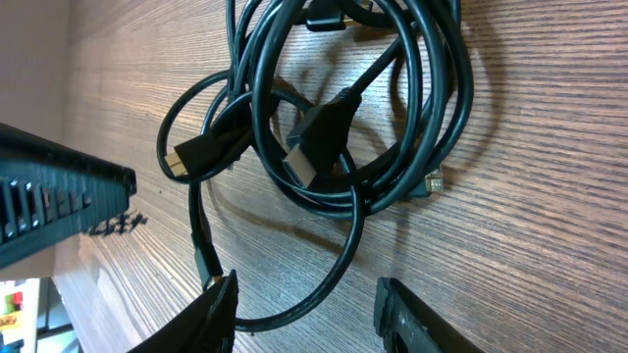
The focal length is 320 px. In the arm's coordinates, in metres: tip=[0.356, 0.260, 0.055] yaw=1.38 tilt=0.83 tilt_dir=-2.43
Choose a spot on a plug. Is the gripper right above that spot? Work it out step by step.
Plug: pixel (317, 138)
Spot straight below the gripper: (405, 258)
Error right in the picture ≈ -0.015 m
Error up in the picture ≈ 0.050 m
Picture right, in the arm's axes = (cos(yaw), sin(yaw)) = (cos(1.38), sin(1.38)) = (0.190, 0.982)
Picture up, in the arm's axes = (-sin(yaw), cos(yaw)) = (-0.982, 0.190)
Move = error right · picture right + error up · picture up = -0.015 · (0.190, 0.982) + 0.050 · (-0.982, 0.190) = (-0.052, -0.005) m
Target = tip + move = (0.356, 0.260) + (-0.052, -0.005) = (0.304, 0.255) m
Distance to move = √((-0.052)² + (-0.005)²) = 0.052 m
Lined up (within 0.02 m)? 0.052 ≥ 0.02, so no
